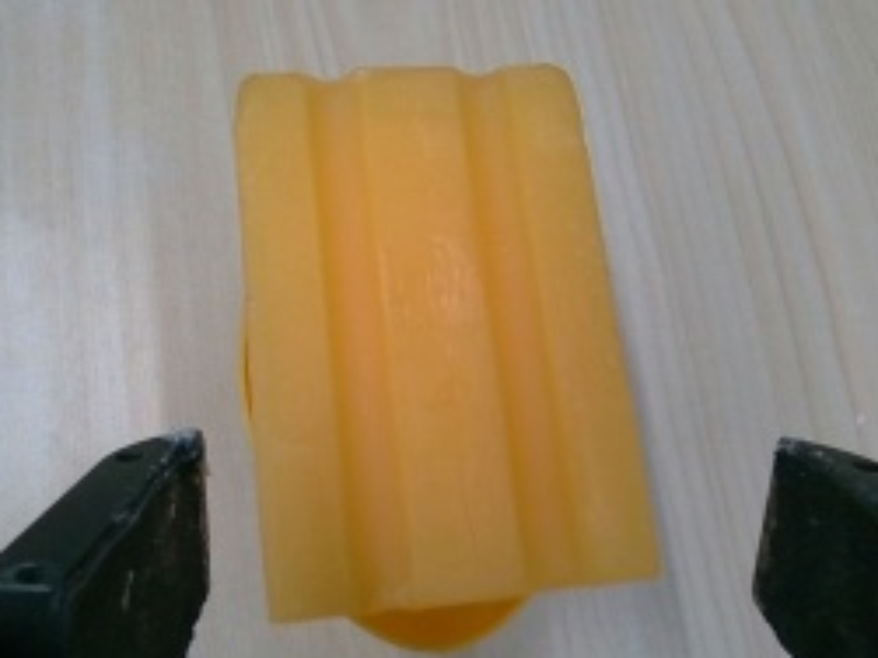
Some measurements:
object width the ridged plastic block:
7 cm.
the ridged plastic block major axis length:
12 cm.
